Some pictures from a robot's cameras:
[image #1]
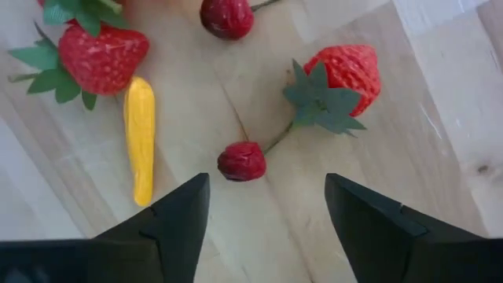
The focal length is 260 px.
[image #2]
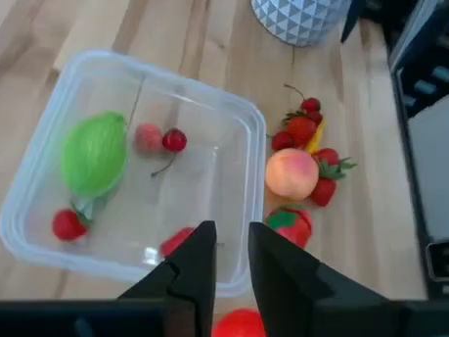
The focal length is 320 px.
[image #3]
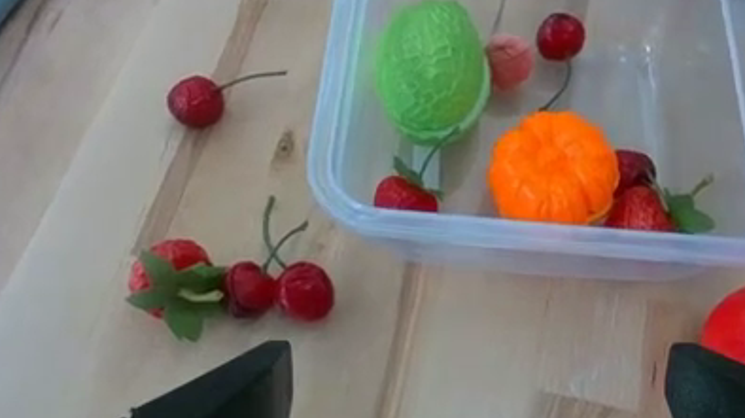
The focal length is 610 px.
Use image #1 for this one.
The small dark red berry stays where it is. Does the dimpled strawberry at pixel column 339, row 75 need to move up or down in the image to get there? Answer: down
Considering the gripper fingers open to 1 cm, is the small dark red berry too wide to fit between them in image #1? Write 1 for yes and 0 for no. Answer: 1
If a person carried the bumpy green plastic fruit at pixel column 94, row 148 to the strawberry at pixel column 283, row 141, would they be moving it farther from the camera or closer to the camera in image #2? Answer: farther
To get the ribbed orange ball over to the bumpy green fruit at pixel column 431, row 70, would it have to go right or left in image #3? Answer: left
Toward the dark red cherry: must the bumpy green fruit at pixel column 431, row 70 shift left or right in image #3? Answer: right
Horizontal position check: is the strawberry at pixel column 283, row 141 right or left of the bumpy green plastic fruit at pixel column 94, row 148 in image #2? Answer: right
